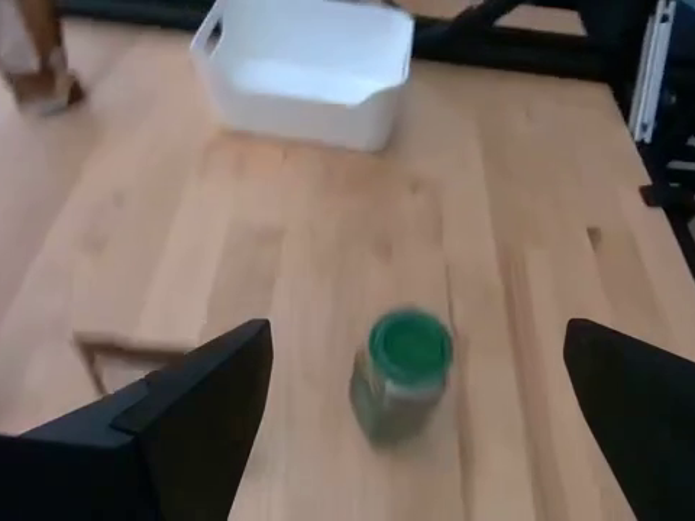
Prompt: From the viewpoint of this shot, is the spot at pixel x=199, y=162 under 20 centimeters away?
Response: no

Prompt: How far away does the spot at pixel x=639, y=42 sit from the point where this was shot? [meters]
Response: The camera is 0.532 meters from the spot at pixel x=639, y=42.

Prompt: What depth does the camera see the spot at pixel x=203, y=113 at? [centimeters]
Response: It's roughly 48.9 centimeters from the lens.

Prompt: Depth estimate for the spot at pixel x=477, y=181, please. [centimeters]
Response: That's 45.9 centimeters.

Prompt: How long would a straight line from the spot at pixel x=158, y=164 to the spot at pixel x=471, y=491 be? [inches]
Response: They're about 14.9 inches apart.

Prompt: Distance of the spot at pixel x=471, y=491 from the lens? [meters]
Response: Looks like 0.295 meters.

